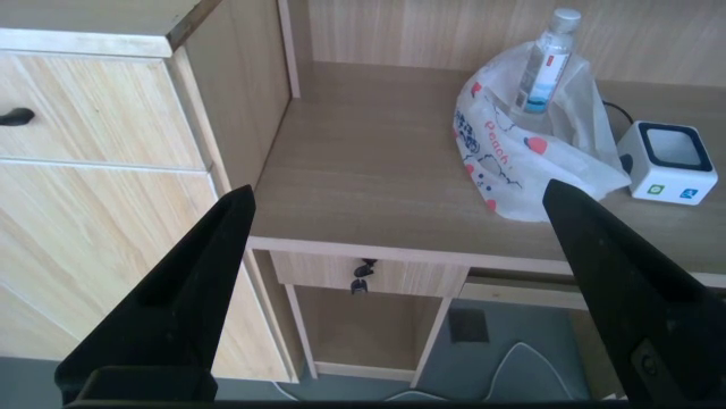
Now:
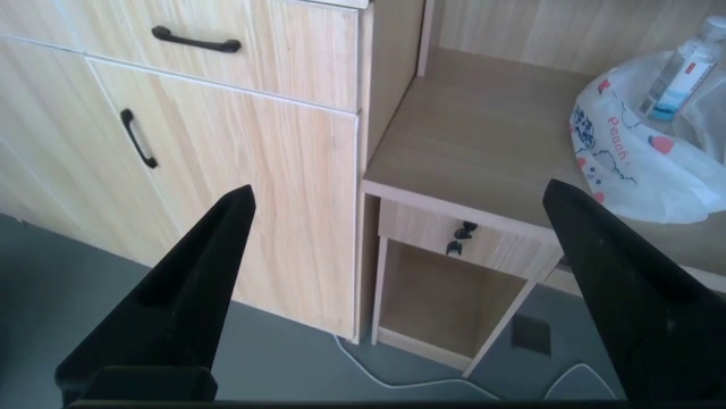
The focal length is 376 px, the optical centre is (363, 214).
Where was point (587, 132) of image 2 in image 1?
[470, 136]
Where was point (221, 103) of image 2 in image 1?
[40, 181]
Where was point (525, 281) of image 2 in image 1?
[441, 298]
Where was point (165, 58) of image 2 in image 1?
out of view
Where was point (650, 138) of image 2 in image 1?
[525, 139]
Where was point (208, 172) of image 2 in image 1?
[56, 253]
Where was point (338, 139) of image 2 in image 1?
[196, 199]
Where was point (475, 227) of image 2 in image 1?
[375, 262]
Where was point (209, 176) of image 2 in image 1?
[60, 258]
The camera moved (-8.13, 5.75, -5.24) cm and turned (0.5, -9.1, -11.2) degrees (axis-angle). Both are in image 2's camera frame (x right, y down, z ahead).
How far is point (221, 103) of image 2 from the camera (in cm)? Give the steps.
Match in image 1: (40, 181)
Lens distortion: small
Corrected for the turn = (40, 181) rotated by (-0.5, 9.1, 11.2) degrees = (142, 138)
Disparity in x = 142 - 221 = -79 px
Pixels from centre = 142 - 363 = -221 px
Depth = (focal length * move right - pixels from centre * move ahead) / disparity = (376 * (-8.13) - (-221) * (-5.24)) / (-79) = (-3056.88 - 1158.04) / (-79) = -4214.92 / (-79) = 53.4 cm
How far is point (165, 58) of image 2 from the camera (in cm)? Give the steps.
Match in image 1: out of view, so can't triangulate
Depth: about 50.2 cm
